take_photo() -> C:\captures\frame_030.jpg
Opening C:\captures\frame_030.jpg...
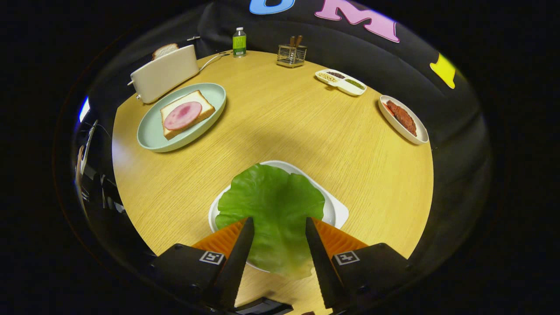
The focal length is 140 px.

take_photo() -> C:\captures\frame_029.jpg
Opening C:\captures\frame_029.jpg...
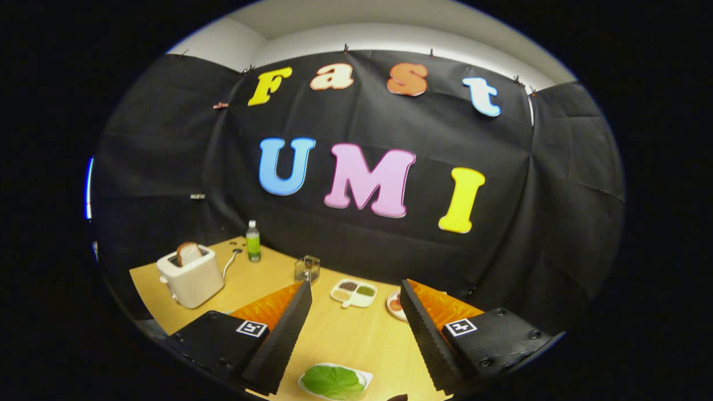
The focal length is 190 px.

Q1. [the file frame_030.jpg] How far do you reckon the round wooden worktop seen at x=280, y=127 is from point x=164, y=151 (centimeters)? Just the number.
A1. 21.8

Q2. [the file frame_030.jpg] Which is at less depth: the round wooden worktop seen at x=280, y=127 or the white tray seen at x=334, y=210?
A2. white tray

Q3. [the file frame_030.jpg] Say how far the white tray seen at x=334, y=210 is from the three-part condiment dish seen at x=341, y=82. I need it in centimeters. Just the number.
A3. 39.8

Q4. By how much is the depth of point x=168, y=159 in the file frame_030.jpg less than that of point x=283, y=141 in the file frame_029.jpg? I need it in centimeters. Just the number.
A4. 61.5

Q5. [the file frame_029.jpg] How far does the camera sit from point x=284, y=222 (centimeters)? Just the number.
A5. 85.4

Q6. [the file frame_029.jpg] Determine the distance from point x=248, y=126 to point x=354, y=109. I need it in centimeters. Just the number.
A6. 64.0

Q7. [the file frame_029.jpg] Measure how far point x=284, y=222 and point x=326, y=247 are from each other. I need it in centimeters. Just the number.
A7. 25.5

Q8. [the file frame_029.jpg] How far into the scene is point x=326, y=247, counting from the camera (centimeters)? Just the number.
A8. 80.9

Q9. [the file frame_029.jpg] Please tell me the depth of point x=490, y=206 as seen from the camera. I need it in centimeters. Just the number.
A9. 63.8

